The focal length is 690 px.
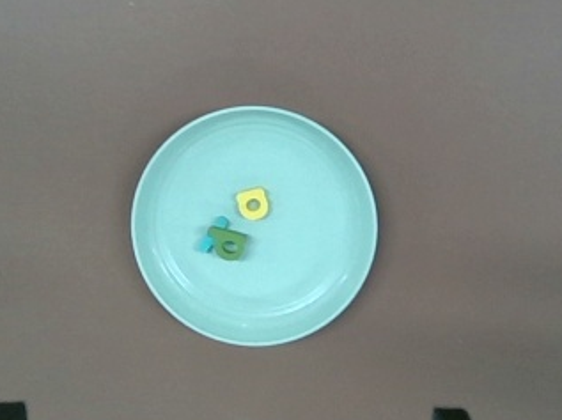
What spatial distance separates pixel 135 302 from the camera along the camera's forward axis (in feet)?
1.968

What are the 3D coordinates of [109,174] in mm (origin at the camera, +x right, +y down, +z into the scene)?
(-145, -30, 577)

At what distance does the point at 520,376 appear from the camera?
59.8 centimetres

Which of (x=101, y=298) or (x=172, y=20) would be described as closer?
(x=172, y=20)

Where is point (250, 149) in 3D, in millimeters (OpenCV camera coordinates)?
(-25, -50, 561)

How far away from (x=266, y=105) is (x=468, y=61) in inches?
6.55

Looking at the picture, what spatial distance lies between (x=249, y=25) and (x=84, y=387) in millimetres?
349

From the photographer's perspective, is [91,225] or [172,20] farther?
[91,225]

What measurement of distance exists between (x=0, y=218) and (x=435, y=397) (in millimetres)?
406

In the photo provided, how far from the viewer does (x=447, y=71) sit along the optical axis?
21.51 inches

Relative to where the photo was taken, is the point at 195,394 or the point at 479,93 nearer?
the point at 479,93

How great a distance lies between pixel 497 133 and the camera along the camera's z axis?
1.821 feet

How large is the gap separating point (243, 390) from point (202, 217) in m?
0.161

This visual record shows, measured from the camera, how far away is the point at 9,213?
0.588m

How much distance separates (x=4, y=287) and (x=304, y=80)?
31.7 cm

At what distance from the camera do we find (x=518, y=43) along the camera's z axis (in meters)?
0.539

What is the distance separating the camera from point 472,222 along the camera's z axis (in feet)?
1.875

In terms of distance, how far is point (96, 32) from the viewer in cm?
55.2

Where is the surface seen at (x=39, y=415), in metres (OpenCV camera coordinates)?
(-0.218, 0.185, 0.627)

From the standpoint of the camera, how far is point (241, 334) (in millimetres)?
583

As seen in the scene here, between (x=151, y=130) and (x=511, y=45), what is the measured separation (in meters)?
0.300
